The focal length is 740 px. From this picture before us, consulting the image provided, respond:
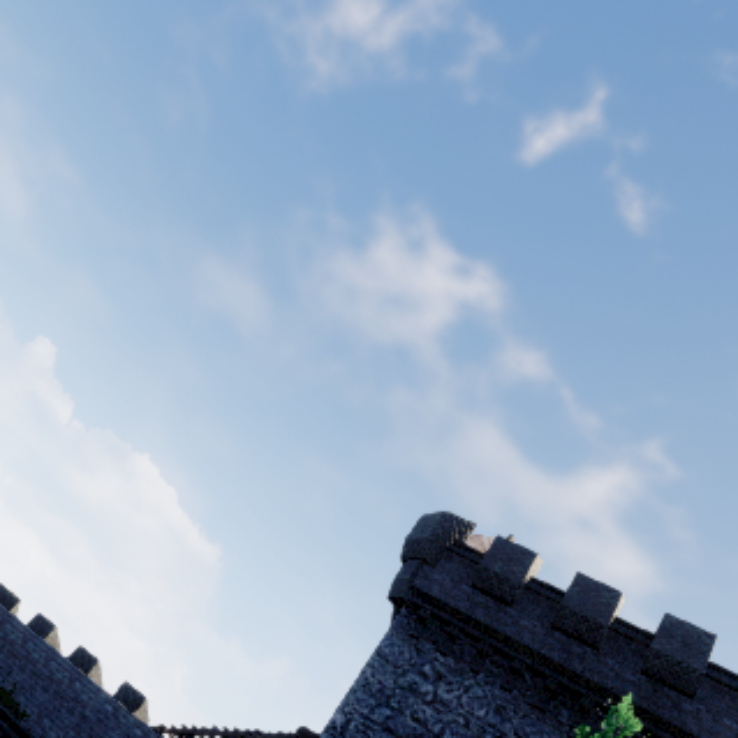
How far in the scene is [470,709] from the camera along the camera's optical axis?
68.9ft

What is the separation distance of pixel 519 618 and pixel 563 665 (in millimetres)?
1743

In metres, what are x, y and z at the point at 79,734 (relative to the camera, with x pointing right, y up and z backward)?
(-9.99, -12.55, -24.51)

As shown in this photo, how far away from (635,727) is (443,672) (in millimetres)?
9645

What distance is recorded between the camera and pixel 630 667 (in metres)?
20.9

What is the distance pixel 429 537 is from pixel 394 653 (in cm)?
370

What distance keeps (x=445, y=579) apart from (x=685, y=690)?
275 inches

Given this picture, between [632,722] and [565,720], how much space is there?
27.4 ft

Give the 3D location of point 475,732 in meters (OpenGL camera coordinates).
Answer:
(2.82, -9.98, -20.55)

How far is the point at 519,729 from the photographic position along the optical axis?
67.3 feet

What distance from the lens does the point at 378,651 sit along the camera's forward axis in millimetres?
22499

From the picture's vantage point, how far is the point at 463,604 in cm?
2270

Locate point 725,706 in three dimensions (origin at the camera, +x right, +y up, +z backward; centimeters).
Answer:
(913, -878, -2000)

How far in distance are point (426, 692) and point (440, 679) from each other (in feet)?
1.89

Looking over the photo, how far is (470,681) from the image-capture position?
21.5 m

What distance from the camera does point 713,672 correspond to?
20.7m

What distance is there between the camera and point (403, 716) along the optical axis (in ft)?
68.9

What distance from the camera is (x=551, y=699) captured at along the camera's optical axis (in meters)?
20.9
